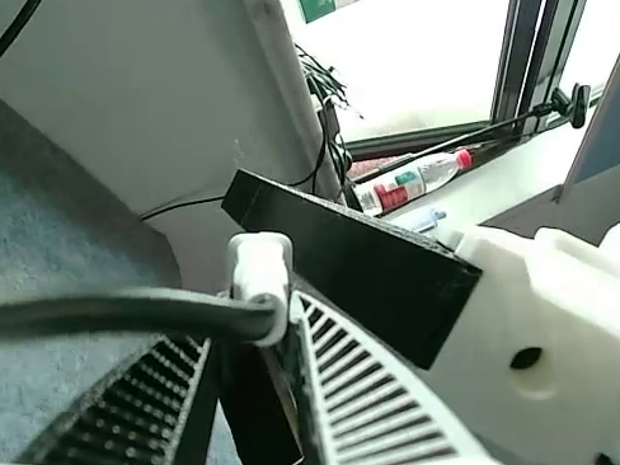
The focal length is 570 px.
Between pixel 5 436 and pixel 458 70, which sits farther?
pixel 458 70

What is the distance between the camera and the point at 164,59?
1.729ft

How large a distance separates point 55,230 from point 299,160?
32.9 centimetres

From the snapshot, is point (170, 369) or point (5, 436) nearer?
point (170, 369)

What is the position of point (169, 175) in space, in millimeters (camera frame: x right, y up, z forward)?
(-169, 68, 682)

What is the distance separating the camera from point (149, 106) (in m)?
0.572

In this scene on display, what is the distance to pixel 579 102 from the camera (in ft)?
3.955

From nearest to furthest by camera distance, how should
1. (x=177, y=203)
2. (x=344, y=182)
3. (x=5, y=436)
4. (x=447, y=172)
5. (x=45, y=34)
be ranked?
(x=5, y=436) < (x=45, y=34) < (x=177, y=203) < (x=344, y=182) < (x=447, y=172)

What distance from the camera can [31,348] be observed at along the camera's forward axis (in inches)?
15.11

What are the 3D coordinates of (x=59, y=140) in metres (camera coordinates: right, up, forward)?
(-0.256, 0.094, 0.572)

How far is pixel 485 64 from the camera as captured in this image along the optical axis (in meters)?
1.217

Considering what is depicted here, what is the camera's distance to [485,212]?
4.313 ft

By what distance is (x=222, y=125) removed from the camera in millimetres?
634

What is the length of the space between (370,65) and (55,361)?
854 mm

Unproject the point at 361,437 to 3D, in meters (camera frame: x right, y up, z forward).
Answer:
(0.008, -0.030, 0.086)

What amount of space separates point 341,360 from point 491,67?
124.2cm

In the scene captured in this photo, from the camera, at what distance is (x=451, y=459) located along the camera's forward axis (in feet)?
0.264

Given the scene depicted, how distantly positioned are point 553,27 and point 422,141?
0.347 meters

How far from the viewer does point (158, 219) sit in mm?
754

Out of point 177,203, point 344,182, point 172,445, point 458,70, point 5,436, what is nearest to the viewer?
point 172,445

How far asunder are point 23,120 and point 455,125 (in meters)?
1.031

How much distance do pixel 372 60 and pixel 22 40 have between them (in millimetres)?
738

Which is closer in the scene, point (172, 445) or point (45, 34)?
point (172, 445)
